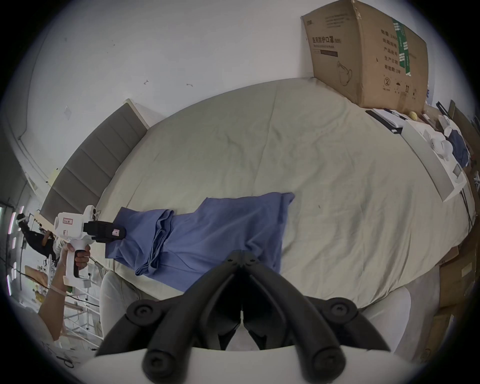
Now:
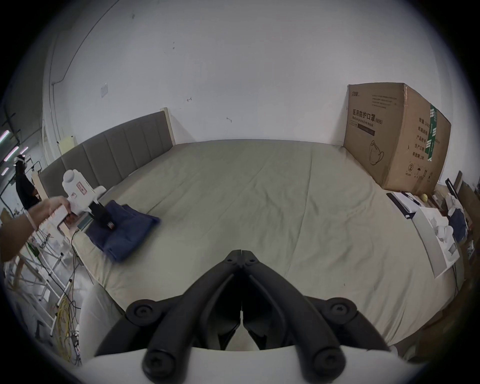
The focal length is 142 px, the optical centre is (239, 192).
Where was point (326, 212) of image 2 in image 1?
[290, 137]
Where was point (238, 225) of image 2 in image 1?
[202, 172]
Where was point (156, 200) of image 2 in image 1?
[138, 181]
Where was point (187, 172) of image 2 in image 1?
[160, 146]
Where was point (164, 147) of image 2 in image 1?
[139, 134]
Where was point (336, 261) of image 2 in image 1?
[306, 182]
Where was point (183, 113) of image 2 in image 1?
[146, 96]
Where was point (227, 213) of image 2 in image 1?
[193, 166]
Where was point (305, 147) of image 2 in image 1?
[271, 86]
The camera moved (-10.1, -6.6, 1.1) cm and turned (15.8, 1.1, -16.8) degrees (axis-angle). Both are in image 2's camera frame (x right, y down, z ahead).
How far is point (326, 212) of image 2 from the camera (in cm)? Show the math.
In image 1: (290, 137)
Lens distortion: too large to triangulate
Depth ≈ 37.2 cm
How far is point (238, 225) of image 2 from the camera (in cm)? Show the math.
In image 1: (202, 172)
Lens distortion: small
Without the rotation = (202, 172) rotated by (-15.8, -1.1, 16.8) degrees = (201, 201)
Shift in x = 201 - 238 = -37 px
Pixels from centre = 201 - 239 = -38 px
Depth = (focal length · move right - pixels from centre · move ahead) / shift = (142 · (-10.1) - (-38) · 1.1) / (-37) = (-1434.2 - (-41.8)) / (-37) = -1392.4 / (-37) = 37.6 cm
